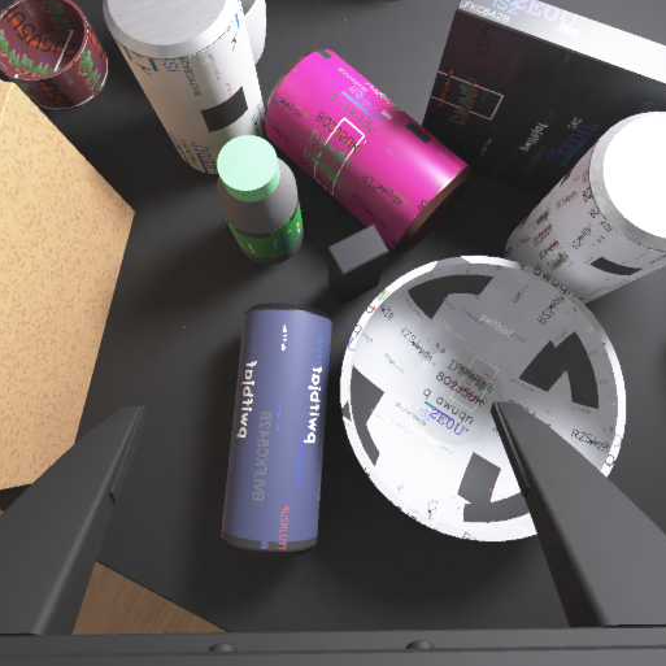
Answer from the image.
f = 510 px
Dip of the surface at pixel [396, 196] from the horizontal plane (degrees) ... 36
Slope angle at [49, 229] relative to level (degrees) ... 90
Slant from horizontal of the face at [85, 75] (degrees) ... 88
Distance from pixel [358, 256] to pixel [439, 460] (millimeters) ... 134
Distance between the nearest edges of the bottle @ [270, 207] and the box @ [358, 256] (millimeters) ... 31
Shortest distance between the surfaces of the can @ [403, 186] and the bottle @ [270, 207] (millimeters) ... 17
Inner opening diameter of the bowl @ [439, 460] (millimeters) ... 139
